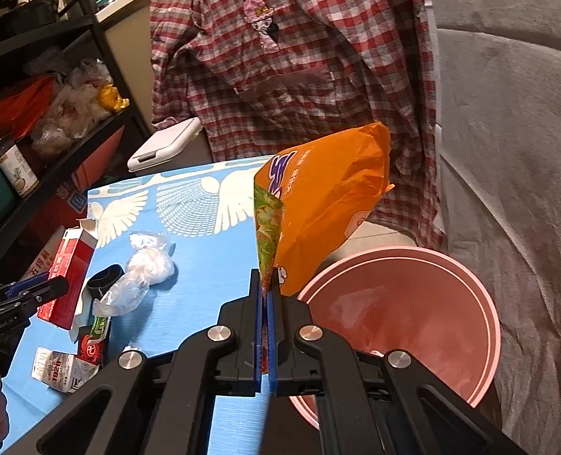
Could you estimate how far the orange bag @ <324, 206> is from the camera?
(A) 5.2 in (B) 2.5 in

(A)

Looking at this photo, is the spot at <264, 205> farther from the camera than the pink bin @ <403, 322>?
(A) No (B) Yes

(A)

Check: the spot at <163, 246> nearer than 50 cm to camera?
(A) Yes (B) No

(A)

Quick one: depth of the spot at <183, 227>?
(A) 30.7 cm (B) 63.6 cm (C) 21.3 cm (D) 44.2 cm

(D)

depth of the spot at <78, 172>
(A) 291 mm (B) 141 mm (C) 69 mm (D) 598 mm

(D)

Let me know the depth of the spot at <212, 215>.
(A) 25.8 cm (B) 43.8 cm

(B)

